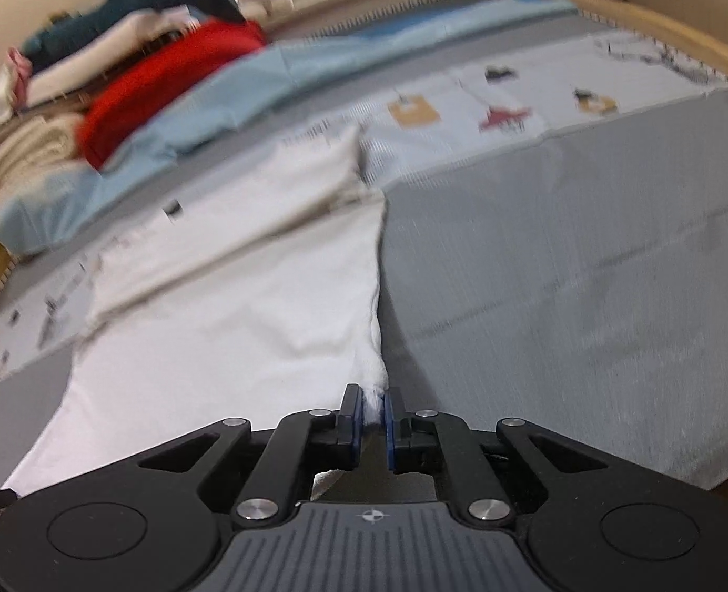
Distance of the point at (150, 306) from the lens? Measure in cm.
47
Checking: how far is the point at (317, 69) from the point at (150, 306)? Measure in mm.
602
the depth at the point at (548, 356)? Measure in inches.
10
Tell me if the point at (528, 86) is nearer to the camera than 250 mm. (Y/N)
N
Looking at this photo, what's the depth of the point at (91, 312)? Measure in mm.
522
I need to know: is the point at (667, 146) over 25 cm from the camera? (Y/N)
Y
